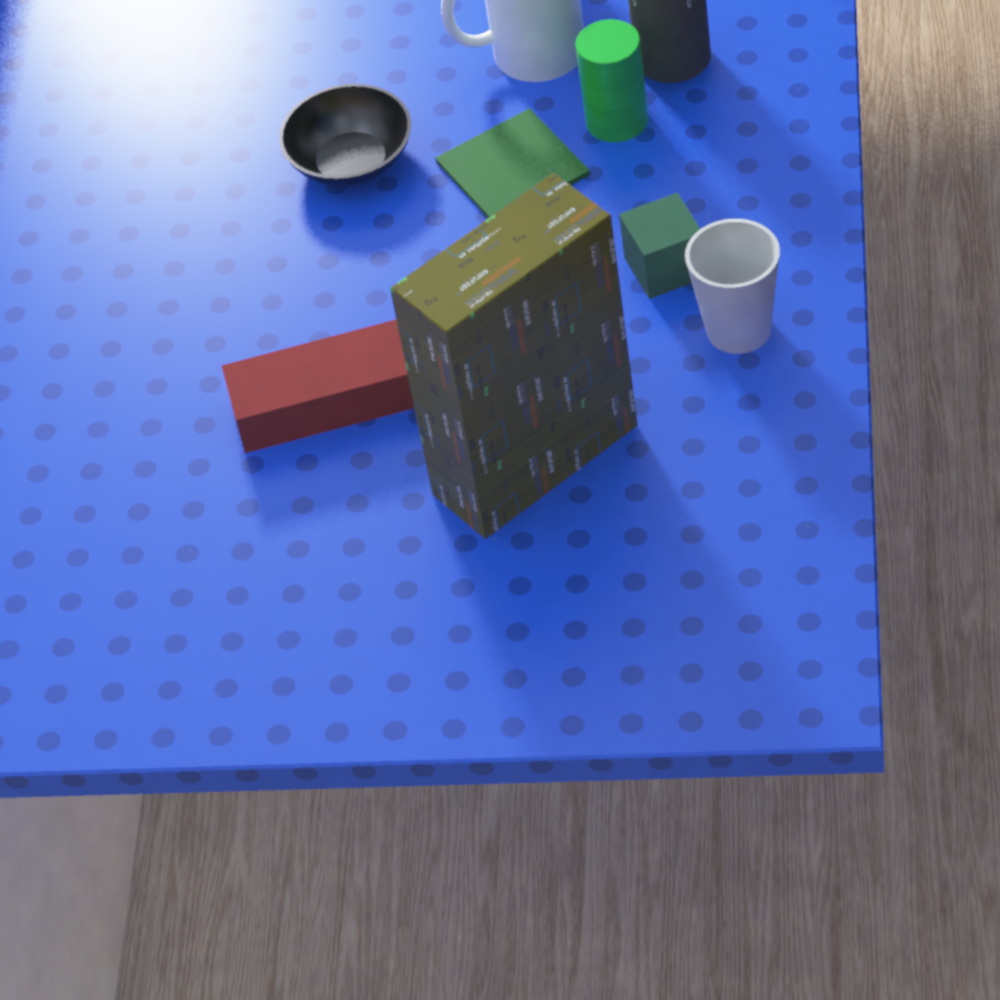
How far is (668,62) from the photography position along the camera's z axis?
256.8 centimetres

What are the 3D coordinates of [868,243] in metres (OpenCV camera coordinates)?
(0.396, -0.276, 3.524)

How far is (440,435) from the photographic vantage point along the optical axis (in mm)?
2269

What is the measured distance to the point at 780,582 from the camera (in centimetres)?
226.6

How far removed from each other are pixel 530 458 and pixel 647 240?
221mm

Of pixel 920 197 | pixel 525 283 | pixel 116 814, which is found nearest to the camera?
pixel 525 283

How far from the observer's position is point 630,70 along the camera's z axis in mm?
2506

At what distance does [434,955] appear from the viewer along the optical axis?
3021mm

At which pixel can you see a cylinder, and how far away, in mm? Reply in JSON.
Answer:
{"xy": [612, 80], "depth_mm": 2506}

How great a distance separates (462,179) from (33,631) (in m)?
0.509

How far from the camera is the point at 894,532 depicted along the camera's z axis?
10.732ft

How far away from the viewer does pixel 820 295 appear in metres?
2.431

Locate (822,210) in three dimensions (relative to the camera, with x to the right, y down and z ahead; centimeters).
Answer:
(24.5, -22.0, 248.6)

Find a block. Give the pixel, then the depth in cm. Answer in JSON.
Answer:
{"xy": [318, 386], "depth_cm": 238.0}

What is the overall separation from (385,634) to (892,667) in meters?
1.003

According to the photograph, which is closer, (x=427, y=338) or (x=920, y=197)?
(x=427, y=338)

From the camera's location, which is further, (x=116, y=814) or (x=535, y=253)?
(x=116, y=814)

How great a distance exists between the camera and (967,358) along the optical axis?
11.170ft

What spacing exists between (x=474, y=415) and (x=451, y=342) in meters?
0.081
